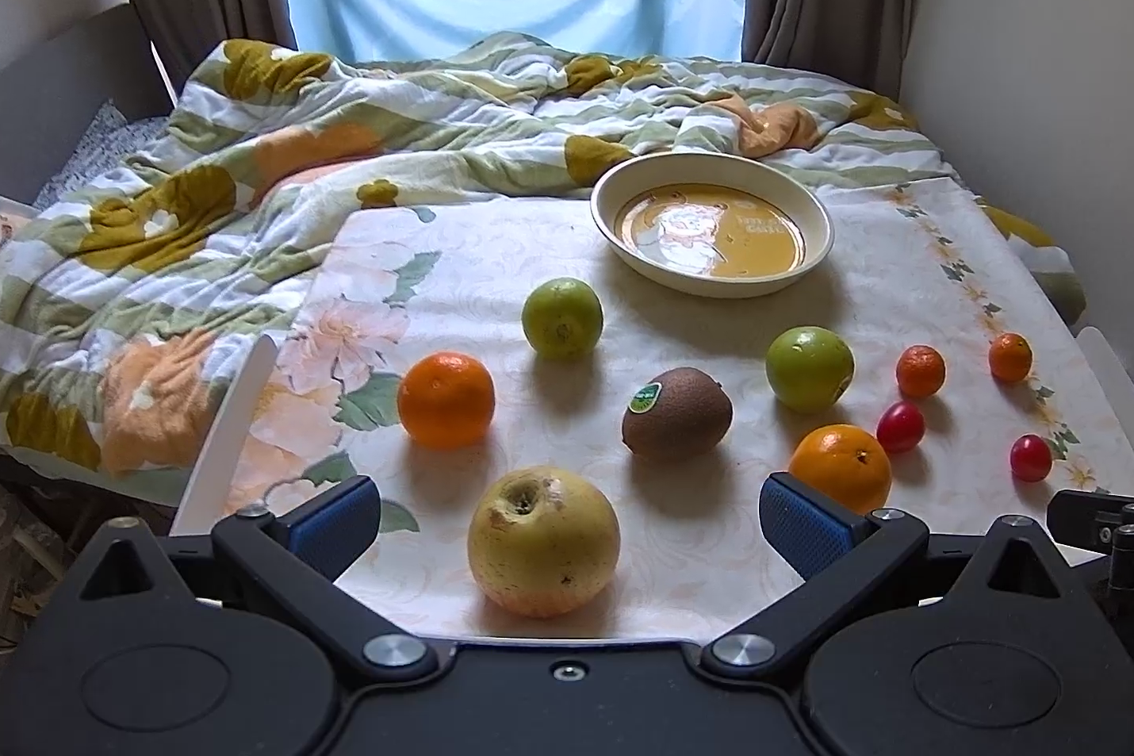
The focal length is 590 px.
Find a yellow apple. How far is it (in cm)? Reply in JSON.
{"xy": [543, 540], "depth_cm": 23.4}
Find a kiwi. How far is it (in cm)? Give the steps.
Position in the image: (676, 412)
Edges: (634, 454), (719, 383)
Apparent size = √((719 − 634)² + (454 − 383)²) = 111 px
True size ≈ 6.0 cm
Distance = focal length × true size ÷ apparent size = 590 × 6.0 ÷ 111 = 31.9 cm
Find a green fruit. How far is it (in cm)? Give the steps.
Position in the image: (563, 316)
Edges: (562, 277), (562, 360)
Apparent size = 360 − 277 = 83 px
True size ≈ 5.1 cm
Distance = focal length × true size ÷ apparent size = 590 × 5.1 ÷ 83 = 36.3 cm
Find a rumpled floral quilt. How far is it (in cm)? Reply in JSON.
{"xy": [250, 173], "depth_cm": 89.3}
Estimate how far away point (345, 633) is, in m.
0.06
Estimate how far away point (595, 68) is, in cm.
121.2
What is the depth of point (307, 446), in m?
0.34
